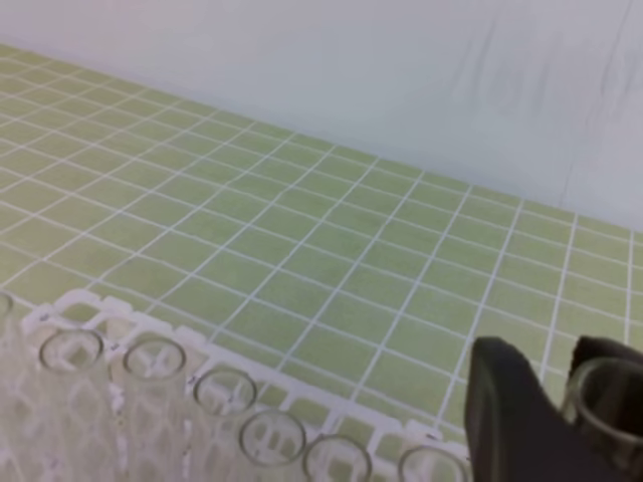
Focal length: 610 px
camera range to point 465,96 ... 23 in
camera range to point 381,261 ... 19 in
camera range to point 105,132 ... 24 in
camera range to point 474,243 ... 20 in
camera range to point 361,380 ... 14 in
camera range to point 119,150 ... 23 in
